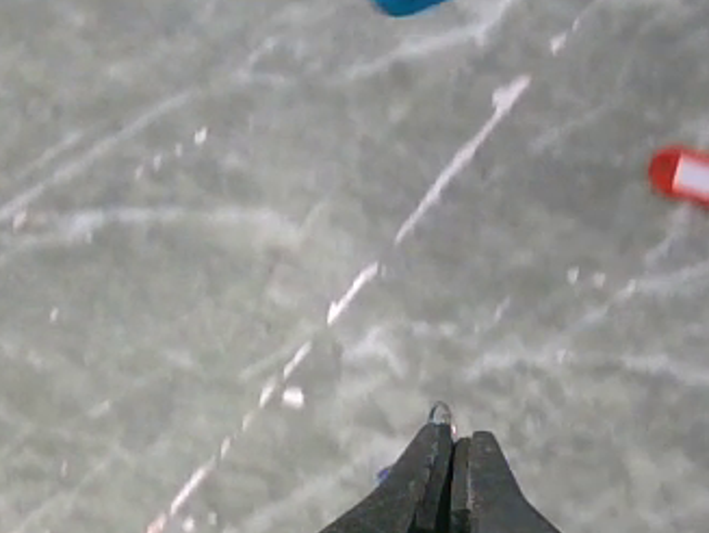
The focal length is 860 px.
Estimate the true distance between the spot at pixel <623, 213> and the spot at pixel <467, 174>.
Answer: roughly 0.07 m
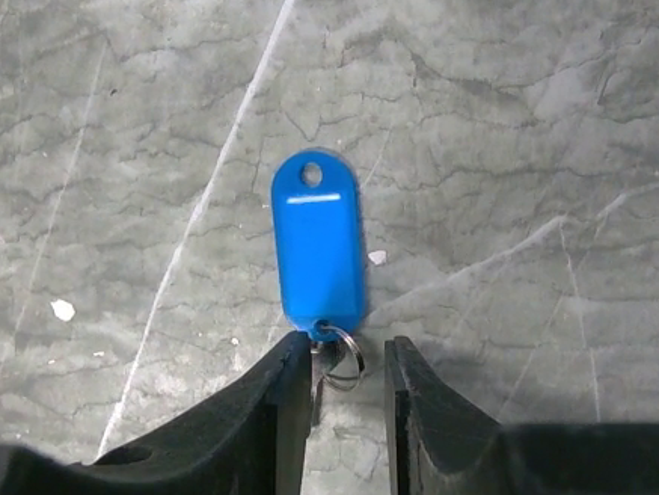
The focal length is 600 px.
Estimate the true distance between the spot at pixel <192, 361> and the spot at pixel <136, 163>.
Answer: roughly 0.06 m
